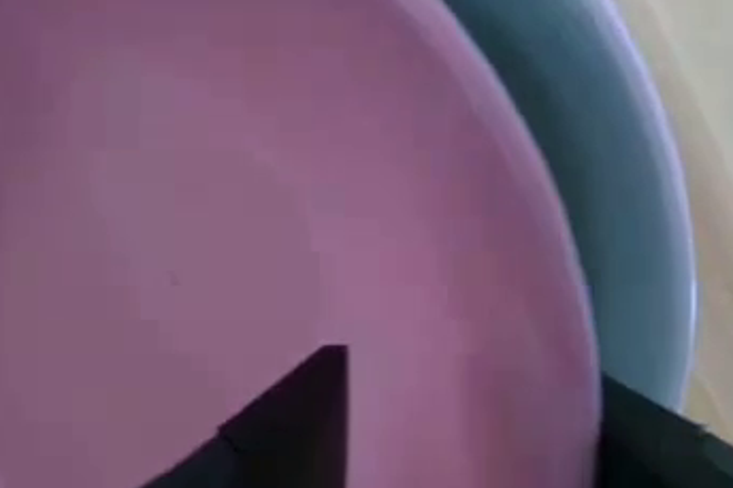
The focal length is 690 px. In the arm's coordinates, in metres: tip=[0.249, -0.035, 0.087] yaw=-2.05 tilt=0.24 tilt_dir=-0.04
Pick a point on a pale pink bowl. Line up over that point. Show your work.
Pale pink bowl: pixel (82, 197)
Spot straight below the gripper: (445, 375)
Gap right in the image: about -0.074 m
Gap up in the image: about 0.028 m
Image right, in the arm's axes = (cos(yaw), sin(yaw)) = (cos(-2.05), sin(-2.05)) = (-0.461, -0.887)
Image up, in the arm's axes = (-sin(yaw), cos(yaw)) = (0.887, -0.461)
Move = gap right * image right + gap up * image up = -0.074 * (-0.461, -0.887) + 0.028 * (0.887, -0.461) = (0.059, 0.053) m
New position = tip + move = (0.249, -0.035) + (0.059, 0.053) = (0.308, 0.018) m
Distance to move = sqrt(0.059^2 + 0.053^2) = 0.079 m
Lined up before moving (within 0.02 m)? 0.079 >= 0.02, so no
